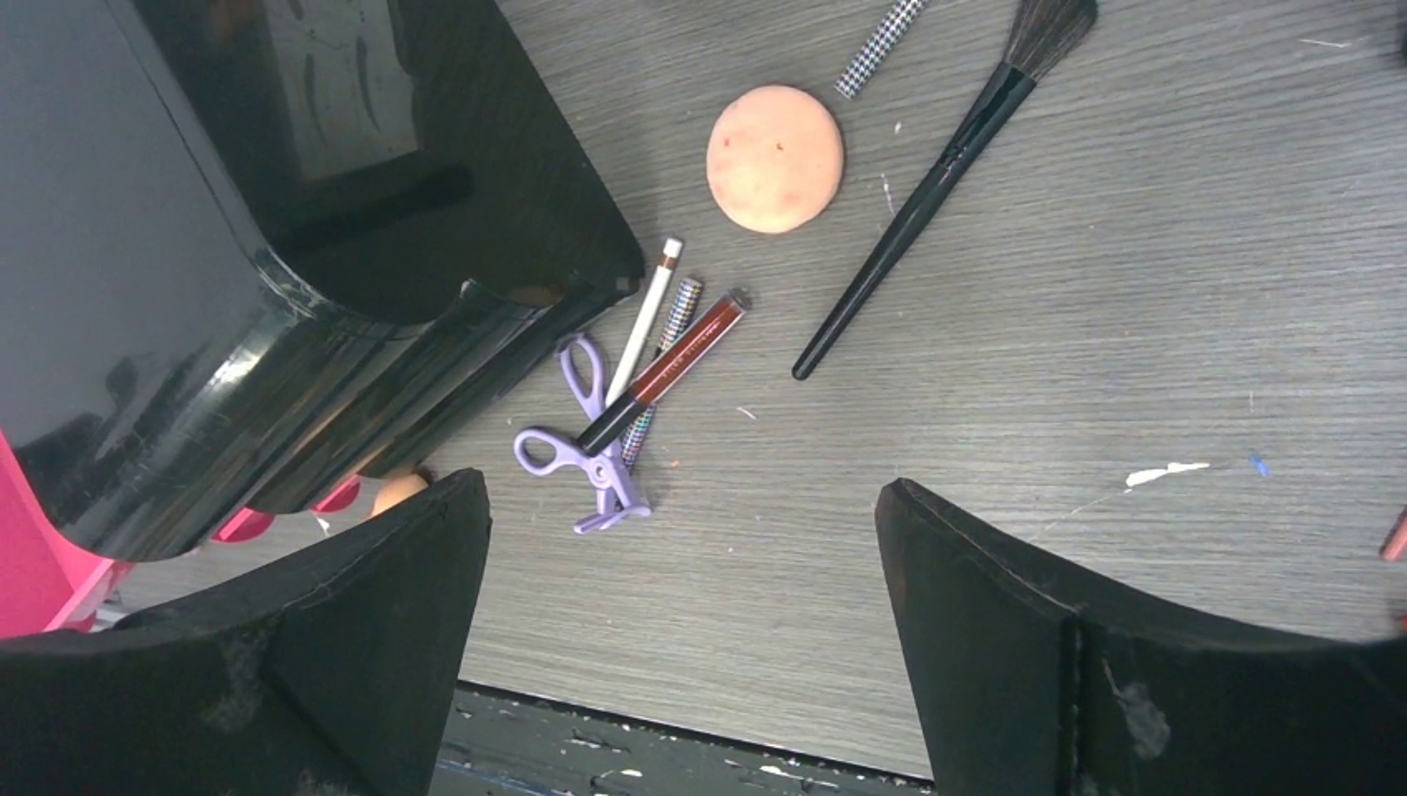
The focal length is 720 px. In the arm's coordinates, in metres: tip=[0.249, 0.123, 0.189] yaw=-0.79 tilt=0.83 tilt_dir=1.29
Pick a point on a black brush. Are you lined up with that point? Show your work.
Black brush: at (1057, 40)
Going straight down, the gripper lands at: (881, 384)
Error right in the image ≈ 0.059 m
Error up in the image ≈ 0.126 m
Image right, in the arm's axes = (cos(yaw), sin(yaw)) = (cos(-0.79), sin(-0.79)) = (0.704, -0.710)
Image up, in the arm's axes = (-sin(yaw), cos(yaw)) = (0.710, 0.704)
Move = error right · image right + error up · image up = 0.059 · (0.704, -0.710) + 0.126 · (0.710, 0.704) = (0.131, 0.047) m
Target = tip + move = (0.249, 0.123) + (0.131, 0.047) = (0.380, 0.170) m
Distance to move = √(0.131² + 0.047²) = 0.139 m
Lined up (within 0.02 m)? 0.139 ≥ 0.02, so no
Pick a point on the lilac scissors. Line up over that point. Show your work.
Lilac scissors: at (618, 498)
Going straight down, the gripper lands at: (881, 384)
Error right in the image ≈ -0.127 m
Error up in the image ≈ -0.066 m
Image right, in the arm's axes = (cos(yaw), sin(yaw)) = (cos(-0.79), sin(-0.79)) = (0.704, -0.710)
Image up, in the arm's axes = (-sin(yaw), cos(yaw)) = (0.710, 0.704)
Move = error right · image right + error up · image up = -0.127 · (0.704, -0.710) + (-0.066) · (0.710, 0.704) = (-0.136, 0.044) m
Target = tip + move = (0.249, 0.123) + (-0.136, 0.044) = (0.113, 0.167) m
Distance to move = √((-0.136)² + 0.044²) = 0.143 m
Lined up to begin with (within 0.02 m)? 0.143 ≥ 0.02, so no
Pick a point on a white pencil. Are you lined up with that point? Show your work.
White pencil: at (661, 277)
Going straight down, the gripper lands at: (881, 384)
Error right in the image ≈ -0.102 m
Error up in the image ≈ 0.045 m
Image right, in the arm's axes = (cos(yaw), sin(yaw)) = (cos(-0.79), sin(-0.79)) = (0.704, -0.710)
Image up, in the arm's axes = (-sin(yaw), cos(yaw)) = (0.710, 0.704)
Move = error right · image right + error up · image up = -0.102 · (0.704, -0.710) + 0.045 · (0.710, 0.704) = (-0.040, 0.104) m
Target = tip + move = (0.249, 0.123) + (-0.040, 0.104) = (0.209, 0.227) m
Distance to move = √((-0.040)² + 0.104²) = 0.111 m
Lined up (within 0.02 m)? 0.111 ≥ 0.02, so no
